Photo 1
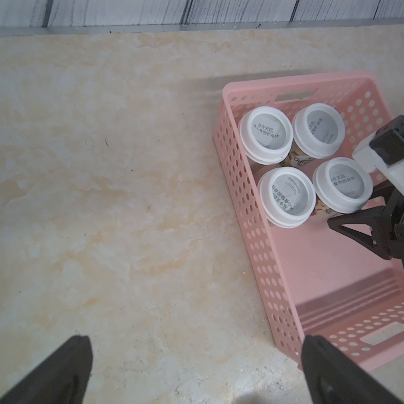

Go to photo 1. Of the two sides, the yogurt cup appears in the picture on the right.
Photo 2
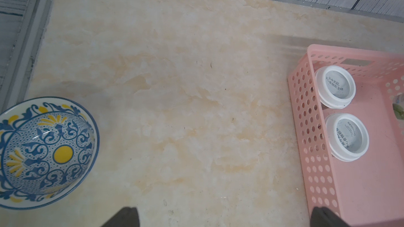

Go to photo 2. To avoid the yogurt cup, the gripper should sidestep left.
